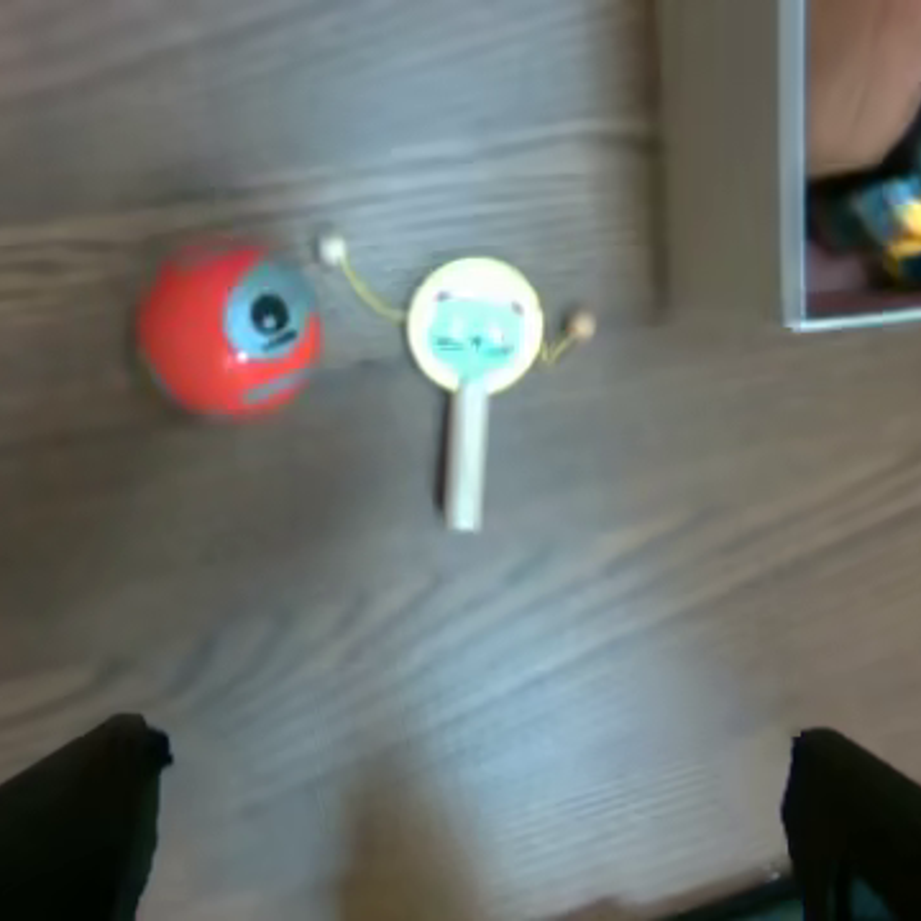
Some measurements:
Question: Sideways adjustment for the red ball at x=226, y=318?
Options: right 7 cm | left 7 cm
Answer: left 7 cm

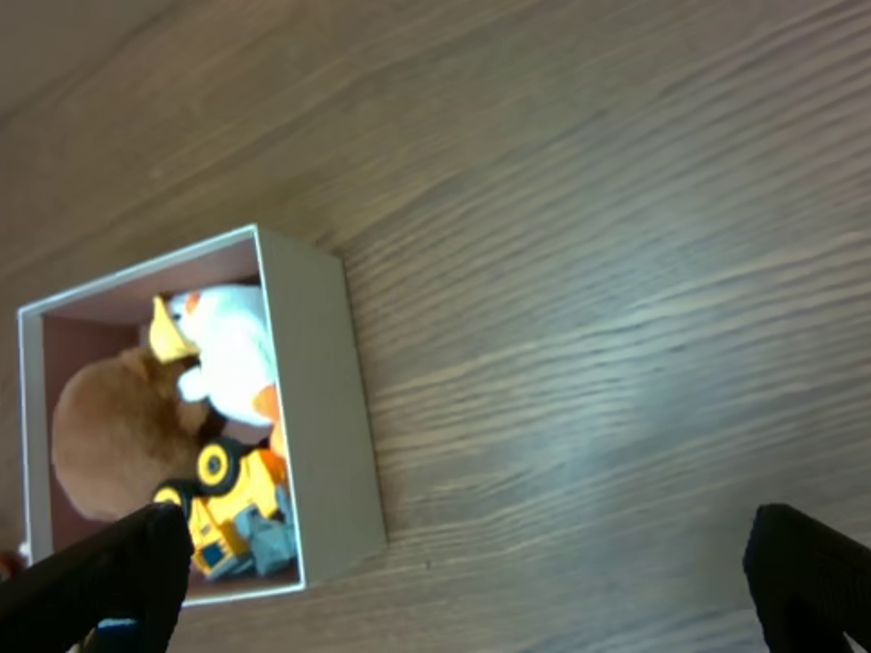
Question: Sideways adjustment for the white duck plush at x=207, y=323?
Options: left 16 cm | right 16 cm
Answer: left 16 cm

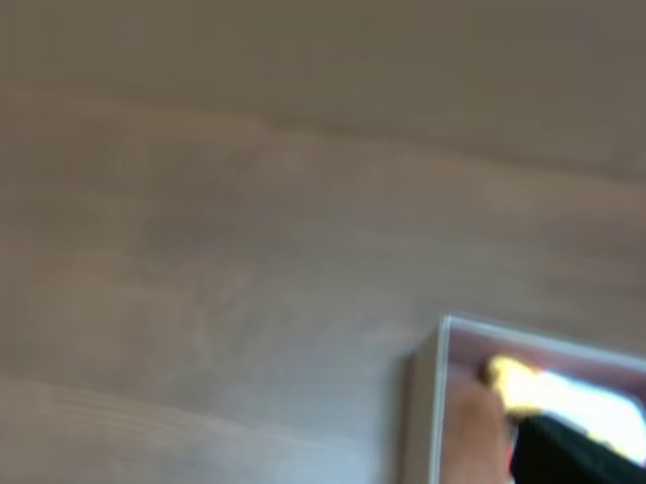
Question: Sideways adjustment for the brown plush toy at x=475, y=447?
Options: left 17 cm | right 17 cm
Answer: right 17 cm

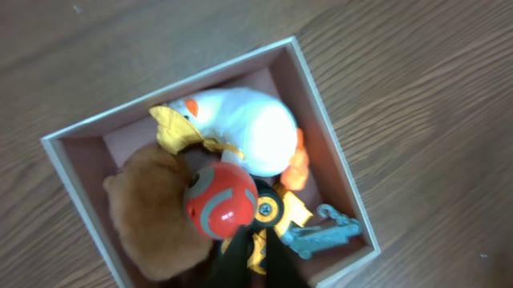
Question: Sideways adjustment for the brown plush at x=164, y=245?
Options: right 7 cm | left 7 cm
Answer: left 7 cm

